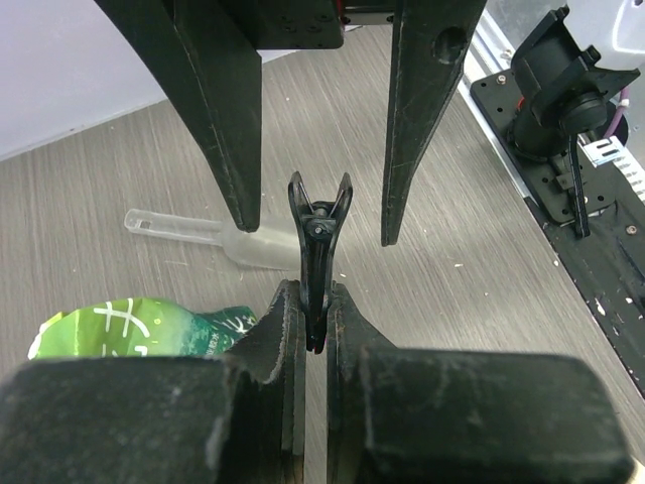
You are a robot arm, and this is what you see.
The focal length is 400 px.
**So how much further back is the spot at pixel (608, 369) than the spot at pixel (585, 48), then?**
2.5 inches.

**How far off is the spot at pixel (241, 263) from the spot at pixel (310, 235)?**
12.3 inches.

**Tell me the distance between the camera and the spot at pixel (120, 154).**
20.3 inches.

